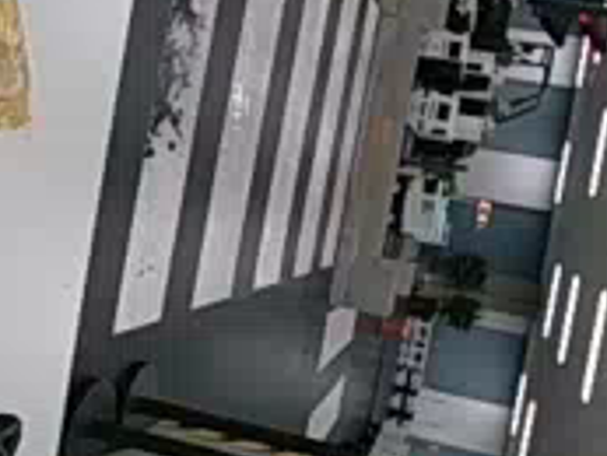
At what distance from the camera does the spot at (426, 313) appear?
(A) 6.76 m (B) 70.36 m (C) 32.23 m (D) 14.76 m
-> D
Tell me how far into the scene the spot at (152, 264) sits, measured from the camera.
(A) 0.79 m (B) 2.86 m (C) 1.50 m (D) 5.44 m
-> B
What depth does the camera see the spot at (359, 180) at?
(A) 9.86 m (B) 13.90 m (C) 7.00 m
-> C
depth from camera for the spot at (282, 268)
(A) 9.13 m (B) 2.53 m (C) 1.33 m (D) 4.81 m
-> D
Say which is more distant from the camera: the spot at (103, 285) or the spot at (429, 78).
(A) the spot at (429, 78) (B) the spot at (103, 285)
-> A
Estimate the real-world distance between the spot at (426, 313) and the spot at (359, 180).
(A) 8.24 m (B) 5.60 m
-> A
Give me the range from the camera to the spot at (514, 443).
(A) 13.67 m (B) 8.35 m
-> A
What's the spatial distance between the spot at (429, 78) and the spot at (152, 264)?
(A) 7.09 m (B) 3.68 m (C) 13.68 m (D) 1.91 m
-> A
